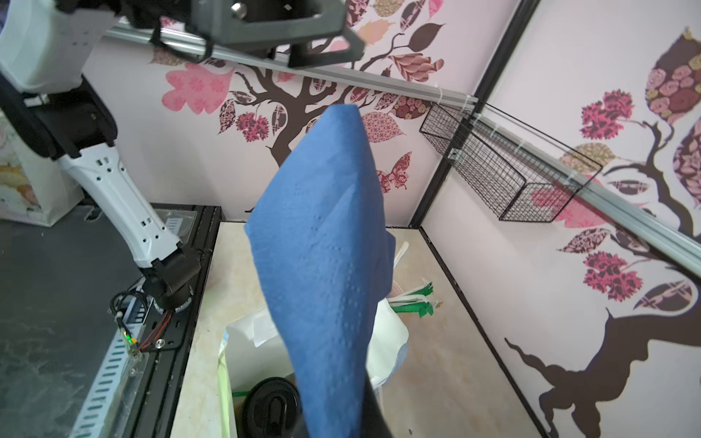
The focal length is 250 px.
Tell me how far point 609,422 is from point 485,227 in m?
0.42

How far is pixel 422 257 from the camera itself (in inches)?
33.09

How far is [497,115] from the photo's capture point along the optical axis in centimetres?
68.9

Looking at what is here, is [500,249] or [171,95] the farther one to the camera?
[500,249]

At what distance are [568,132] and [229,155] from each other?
0.83 m

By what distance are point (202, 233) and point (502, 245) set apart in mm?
832

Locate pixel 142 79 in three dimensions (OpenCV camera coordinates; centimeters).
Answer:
(-45.3, -27.5, 56.2)

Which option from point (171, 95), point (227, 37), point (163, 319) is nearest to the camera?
point (227, 37)

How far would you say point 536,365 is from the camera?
57.8 cm

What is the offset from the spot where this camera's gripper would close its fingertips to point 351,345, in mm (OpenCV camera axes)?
(4, -19, -35)

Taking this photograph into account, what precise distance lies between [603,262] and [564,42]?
0.45m

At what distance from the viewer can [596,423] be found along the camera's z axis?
476mm

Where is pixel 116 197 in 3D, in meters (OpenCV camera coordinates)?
(-0.342, -0.014, 0.375)

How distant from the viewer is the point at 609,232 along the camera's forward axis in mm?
471

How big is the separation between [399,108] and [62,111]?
27.08 inches

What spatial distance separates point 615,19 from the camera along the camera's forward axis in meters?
0.47

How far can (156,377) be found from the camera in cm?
43.5

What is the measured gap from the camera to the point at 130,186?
39.1 centimetres

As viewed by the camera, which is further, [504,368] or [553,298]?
[504,368]

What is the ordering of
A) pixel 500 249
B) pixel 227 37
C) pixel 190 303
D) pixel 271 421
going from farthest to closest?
1. pixel 500 249
2. pixel 190 303
3. pixel 271 421
4. pixel 227 37

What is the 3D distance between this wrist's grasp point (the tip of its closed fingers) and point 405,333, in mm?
260

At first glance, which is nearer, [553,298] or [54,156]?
[54,156]

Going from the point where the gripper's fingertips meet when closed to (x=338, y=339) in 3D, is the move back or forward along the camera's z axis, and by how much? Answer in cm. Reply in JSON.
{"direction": "back", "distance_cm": 3.5}

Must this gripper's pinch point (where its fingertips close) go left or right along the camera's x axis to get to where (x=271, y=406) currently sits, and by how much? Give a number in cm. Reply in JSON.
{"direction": "left", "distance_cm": 9.5}

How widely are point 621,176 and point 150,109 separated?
101.0 cm

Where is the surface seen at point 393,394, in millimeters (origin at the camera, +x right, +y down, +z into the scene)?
(109, 361, 506)

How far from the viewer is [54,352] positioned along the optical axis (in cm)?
42.5
